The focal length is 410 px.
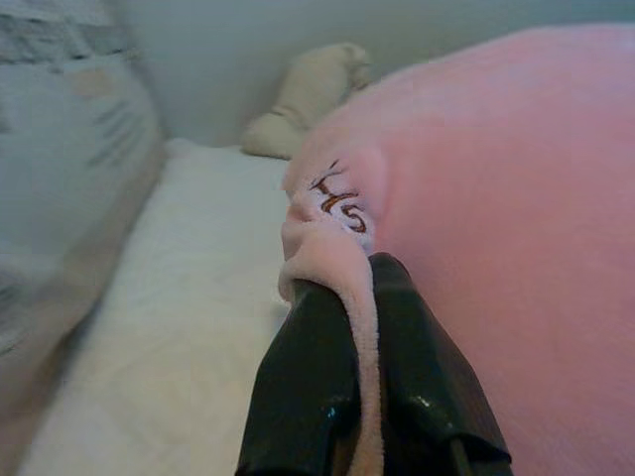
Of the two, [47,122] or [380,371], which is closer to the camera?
[380,371]

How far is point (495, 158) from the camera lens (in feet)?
0.36

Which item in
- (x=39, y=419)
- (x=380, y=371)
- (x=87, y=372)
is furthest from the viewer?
(x=87, y=372)

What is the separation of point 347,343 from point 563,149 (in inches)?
3.32

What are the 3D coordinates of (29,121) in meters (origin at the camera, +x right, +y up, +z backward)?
(-0.298, 0.121, -0.414)

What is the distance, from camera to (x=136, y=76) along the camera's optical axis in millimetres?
888

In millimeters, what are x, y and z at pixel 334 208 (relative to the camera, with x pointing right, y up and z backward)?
(3, 8, -103)

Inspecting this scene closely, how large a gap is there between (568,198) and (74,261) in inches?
17.46

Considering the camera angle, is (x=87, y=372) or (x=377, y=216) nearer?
(x=377, y=216)

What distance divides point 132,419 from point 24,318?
119 mm

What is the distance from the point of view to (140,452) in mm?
319

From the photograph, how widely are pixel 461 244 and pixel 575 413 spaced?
0.152 feet

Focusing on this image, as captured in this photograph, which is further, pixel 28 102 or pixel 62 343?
pixel 28 102

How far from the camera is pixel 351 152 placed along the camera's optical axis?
11.6 centimetres

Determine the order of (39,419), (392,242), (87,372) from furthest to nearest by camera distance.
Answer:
(87,372)
(39,419)
(392,242)

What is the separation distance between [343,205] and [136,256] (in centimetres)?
57.2

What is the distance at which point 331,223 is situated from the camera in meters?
0.10

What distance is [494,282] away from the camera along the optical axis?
3.83 inches

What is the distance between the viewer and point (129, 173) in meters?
0.65

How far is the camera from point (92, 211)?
1.588 feet

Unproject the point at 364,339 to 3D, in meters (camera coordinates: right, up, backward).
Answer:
(0.007, -0.015, -0.063)

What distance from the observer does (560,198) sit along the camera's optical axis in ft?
0.32
